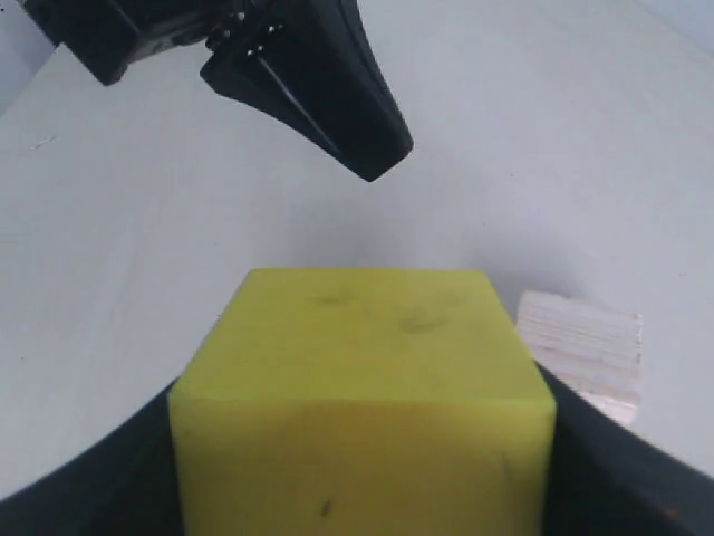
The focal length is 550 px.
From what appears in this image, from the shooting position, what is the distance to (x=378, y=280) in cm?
12.0

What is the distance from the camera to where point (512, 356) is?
0.302 feet

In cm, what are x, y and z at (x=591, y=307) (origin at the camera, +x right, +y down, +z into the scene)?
(10.5, 2.7, 24.5)

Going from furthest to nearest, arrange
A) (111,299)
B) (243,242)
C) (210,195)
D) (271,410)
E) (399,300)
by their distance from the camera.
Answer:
(210,195), (243,242), (111,299), (399,300), (271,410)

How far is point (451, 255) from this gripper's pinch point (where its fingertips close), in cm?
24.2

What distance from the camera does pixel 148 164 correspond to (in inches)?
18.64

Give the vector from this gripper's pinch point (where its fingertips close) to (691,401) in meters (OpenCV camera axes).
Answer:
(0.157, 0.039, 0.141)

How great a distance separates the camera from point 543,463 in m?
0.08

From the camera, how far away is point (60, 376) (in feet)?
1.01

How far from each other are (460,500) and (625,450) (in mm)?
25

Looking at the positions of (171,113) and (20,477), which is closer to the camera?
(20,477)

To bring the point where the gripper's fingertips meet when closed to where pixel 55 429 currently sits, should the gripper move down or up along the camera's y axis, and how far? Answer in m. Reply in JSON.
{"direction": "down", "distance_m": 0.060}

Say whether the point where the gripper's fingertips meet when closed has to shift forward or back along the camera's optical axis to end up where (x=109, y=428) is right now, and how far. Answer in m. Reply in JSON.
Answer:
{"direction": "forward", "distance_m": 0.161}

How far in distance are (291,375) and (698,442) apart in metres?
0.24

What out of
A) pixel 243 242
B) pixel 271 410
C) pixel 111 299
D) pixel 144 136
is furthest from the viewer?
pixel 144 136

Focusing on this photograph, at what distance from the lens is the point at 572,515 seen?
0.274 feet

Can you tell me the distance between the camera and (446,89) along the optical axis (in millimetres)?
523

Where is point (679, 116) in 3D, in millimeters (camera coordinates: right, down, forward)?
(262, -104, 447)

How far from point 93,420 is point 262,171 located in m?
0.23

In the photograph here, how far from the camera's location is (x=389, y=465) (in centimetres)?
8.1

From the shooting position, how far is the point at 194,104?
1.809 feet

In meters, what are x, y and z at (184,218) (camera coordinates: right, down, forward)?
(-0.127, -0.021, 0.411)

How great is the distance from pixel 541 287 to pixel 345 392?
0.876 ft

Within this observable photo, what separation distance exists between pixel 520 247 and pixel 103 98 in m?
0.46

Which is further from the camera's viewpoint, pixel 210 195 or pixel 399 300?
pixel 210 195

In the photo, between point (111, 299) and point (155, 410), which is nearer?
point (155, 410)

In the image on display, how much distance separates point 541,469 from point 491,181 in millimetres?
343
